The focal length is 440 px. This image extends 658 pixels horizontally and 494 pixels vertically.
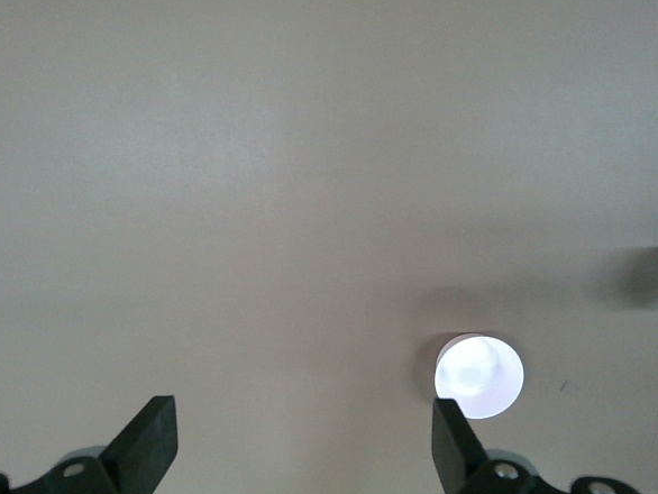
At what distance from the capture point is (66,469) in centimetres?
10.3

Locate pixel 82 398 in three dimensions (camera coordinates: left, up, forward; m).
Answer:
(0.368, -0.226, 0.640)

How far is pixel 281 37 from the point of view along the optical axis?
0.555m

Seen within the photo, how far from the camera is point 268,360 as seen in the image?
0.623 meters

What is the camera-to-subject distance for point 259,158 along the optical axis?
57.9cm

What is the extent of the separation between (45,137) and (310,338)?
450 millimetres

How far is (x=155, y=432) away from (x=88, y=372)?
0.599 metres

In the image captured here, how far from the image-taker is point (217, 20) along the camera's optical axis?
555 millimetres

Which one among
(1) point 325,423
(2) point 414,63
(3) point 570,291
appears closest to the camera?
(2) point 414,63

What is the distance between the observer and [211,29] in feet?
1.826

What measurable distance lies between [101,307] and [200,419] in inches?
8.58

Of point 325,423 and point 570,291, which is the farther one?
point 325,423

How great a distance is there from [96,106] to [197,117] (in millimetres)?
135

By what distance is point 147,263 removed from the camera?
0.606 meters

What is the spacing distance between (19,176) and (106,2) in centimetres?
25.7

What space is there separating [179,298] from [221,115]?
0.845 ft

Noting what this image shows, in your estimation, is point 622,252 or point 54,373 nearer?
point 622,252

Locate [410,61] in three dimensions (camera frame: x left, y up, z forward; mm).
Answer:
(-103, 235, 555)

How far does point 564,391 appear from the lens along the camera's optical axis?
0.616 meters

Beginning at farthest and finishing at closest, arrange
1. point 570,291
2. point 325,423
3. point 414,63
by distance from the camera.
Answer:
point 325,423 > point 570,291 > point 414,63

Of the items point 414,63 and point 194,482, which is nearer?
point 414,63

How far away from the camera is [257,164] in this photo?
1.906 ft

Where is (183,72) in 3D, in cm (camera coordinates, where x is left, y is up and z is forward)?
(18.8, 22.5, 56.6)
